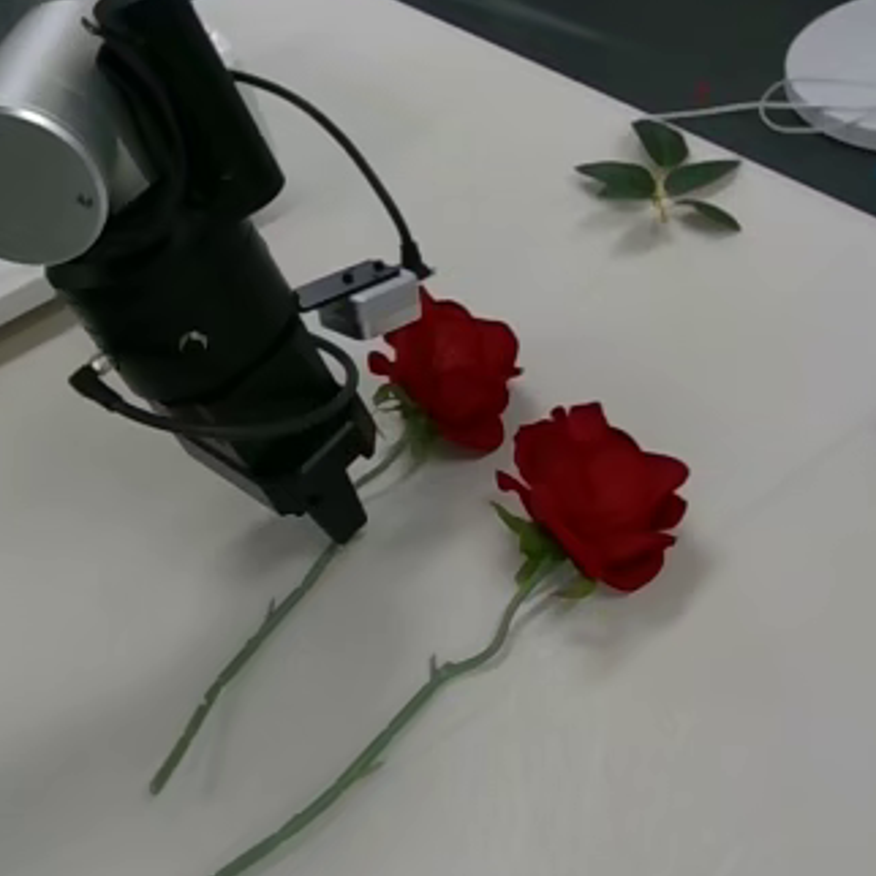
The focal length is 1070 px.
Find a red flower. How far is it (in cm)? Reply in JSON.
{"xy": [613, 510], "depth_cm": 48.8}
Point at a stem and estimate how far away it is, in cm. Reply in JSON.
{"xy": [442, 678], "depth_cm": 50.0}
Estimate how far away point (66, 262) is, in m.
0.42
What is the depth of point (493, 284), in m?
0.69
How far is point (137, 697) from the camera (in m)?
0.53
